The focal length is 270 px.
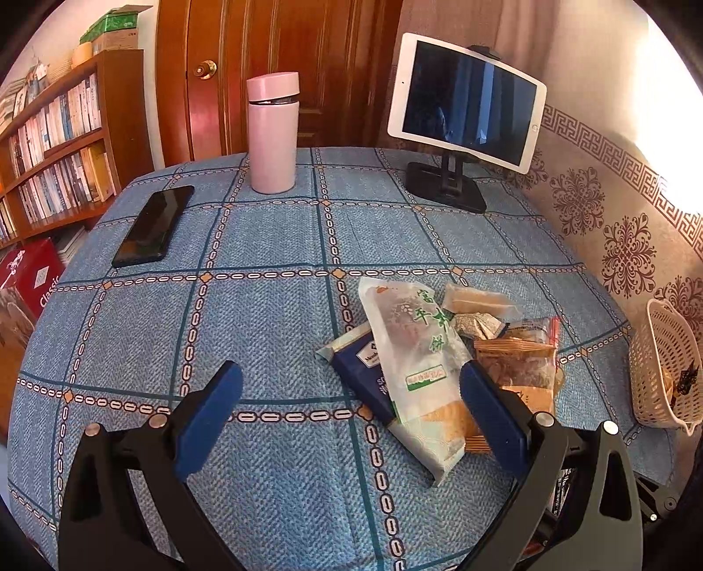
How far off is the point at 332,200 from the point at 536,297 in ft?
0.92

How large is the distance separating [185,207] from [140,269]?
0.12 metres

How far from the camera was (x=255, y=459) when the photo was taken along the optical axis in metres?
0.13

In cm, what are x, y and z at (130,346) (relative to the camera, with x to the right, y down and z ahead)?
(-18.1, 4.8, 16.6)

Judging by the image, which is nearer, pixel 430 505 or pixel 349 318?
pixel 430 505

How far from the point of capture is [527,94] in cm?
26.0

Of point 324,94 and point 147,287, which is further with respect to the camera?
point 324,94

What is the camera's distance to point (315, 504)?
0.12m

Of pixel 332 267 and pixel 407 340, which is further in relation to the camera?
pixel 332 267

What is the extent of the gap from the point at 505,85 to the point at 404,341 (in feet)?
1.28

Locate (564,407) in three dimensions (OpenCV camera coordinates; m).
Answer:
(0.192, 0.107, 0.165)

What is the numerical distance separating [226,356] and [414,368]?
131mm

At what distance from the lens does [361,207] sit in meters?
0.34

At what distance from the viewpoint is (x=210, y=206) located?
0.31m

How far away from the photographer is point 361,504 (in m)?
0.12

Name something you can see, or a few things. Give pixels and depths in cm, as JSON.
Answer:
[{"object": "pink flask", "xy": [273, 132], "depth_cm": 28.1}, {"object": "white-and-green persimmon-cake bag", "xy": [418, 352], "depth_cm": 16.7}, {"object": "black stand", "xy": [445, 188], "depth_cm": 37.7}, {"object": "blue checked tablecloth", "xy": [264, 334], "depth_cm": 19.7}, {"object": "black phone", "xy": [154, 226], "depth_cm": 26.2}, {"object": "dark-blue packet", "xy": [360, 374], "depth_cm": 16.7}]

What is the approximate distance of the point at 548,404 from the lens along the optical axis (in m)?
0.12

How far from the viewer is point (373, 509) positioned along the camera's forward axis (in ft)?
0.39
